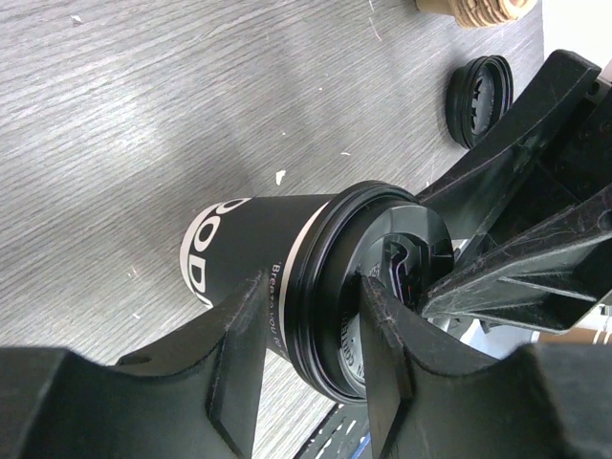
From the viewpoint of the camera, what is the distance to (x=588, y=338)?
0.642 meters

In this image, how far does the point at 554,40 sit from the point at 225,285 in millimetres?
636

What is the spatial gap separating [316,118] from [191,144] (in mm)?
95

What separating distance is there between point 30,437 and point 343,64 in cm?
29.5

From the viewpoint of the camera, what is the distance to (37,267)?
0.177 metres

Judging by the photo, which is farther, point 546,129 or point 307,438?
point 307,438

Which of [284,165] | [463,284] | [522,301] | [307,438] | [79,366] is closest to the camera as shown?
[79,366]

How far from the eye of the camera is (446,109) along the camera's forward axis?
0.398 m

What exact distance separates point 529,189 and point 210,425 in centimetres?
17.7

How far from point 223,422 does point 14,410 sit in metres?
0.052

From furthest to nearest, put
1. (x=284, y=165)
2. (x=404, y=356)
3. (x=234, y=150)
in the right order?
(x=284, y=165), (x=234, y=150), (x=404, y=356)

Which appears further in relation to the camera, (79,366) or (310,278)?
(310,278)

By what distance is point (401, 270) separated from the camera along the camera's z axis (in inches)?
6.50

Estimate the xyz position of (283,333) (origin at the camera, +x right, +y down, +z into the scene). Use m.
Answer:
(-0.008, 0.036, 0.144)

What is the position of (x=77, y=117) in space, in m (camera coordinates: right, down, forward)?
(-0.098, -0.048, 0.180)

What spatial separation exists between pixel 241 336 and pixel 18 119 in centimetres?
13.9

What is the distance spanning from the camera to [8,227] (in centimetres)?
16.8

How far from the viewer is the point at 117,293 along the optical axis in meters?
0.201

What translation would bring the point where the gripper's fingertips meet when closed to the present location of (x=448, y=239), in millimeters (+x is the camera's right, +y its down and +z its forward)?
(60, -14, 28)

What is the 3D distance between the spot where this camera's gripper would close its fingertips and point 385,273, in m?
0.030

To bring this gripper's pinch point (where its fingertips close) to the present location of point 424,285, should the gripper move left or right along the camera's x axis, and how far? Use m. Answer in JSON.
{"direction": "right", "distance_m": 0.049}

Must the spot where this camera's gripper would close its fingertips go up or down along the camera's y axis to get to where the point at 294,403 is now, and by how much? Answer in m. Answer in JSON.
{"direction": "down", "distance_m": 0.108}

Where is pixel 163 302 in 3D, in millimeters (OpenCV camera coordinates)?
(-75, 38, 219)

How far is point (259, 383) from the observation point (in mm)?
127

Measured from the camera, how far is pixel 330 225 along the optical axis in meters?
0.144

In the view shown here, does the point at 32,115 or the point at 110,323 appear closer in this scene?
the point at 32,115

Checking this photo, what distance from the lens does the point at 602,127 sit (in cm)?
16.6
